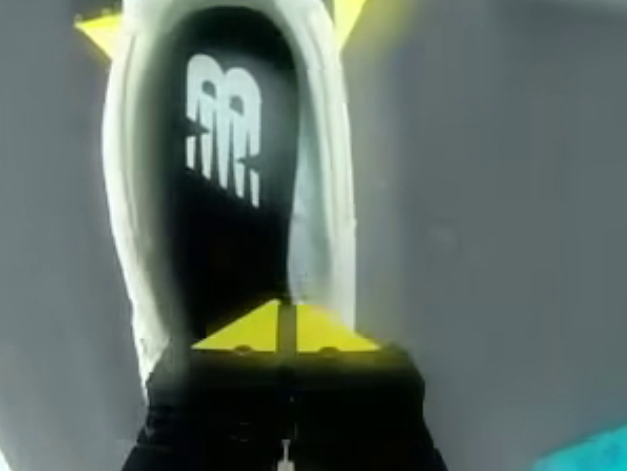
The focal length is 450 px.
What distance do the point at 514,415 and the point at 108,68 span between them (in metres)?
0.33

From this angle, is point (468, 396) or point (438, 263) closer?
point (438, 263)

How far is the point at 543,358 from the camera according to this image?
0.26 metres

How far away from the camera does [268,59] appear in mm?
157

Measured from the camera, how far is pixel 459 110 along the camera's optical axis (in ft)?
0.68

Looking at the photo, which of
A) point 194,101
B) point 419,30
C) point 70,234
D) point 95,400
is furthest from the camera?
point 95,400

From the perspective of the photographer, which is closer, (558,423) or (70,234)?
(70,234)

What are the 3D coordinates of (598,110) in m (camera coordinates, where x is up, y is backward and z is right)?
(0.062, -0.211, 0.166)

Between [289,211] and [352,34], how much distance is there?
0.09 metres

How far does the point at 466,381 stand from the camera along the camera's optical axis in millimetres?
256

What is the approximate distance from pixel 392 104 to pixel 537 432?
0.855ft

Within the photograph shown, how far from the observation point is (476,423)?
26.9cm

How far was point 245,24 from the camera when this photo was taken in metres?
0.15

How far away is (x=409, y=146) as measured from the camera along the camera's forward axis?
212 millimetres

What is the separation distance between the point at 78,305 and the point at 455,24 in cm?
25.6

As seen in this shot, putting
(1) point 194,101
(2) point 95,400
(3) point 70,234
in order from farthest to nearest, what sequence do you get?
(2) point 95,400, (3) point 70,234, (1) point 194,101

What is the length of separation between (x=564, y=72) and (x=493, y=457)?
10.40 inches

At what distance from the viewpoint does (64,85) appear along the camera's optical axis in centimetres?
19.5

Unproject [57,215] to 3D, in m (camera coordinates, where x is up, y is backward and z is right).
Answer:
(0.005, -0.215, -0.139)

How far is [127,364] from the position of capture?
9.55 inches

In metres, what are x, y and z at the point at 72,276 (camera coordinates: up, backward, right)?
(-0.029, -0.226, -0.134)

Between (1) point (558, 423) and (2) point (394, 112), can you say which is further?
(1) point (558, 423)

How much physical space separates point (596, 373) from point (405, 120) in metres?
0.24
